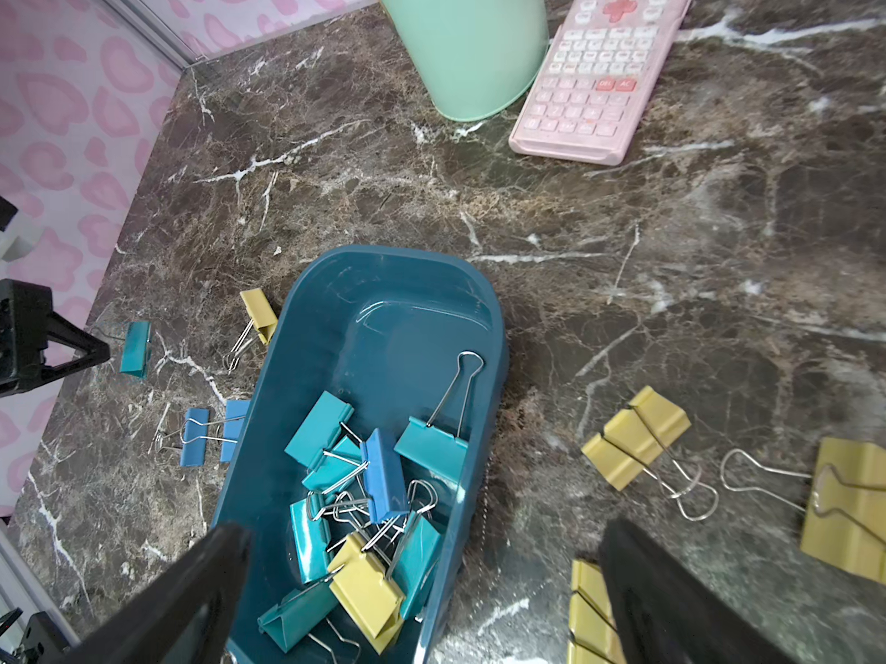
To be level with the pink calculator, the gripper must still advance 24 centimetres.
The along-axis distance from the fingertips to the storage box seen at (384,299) works out to 22 centimetres.
In this image, the pink calculator sits on the gripper's right.
For the fingers to line up with the storage box, the hand should shift 3 centimetres to the left.
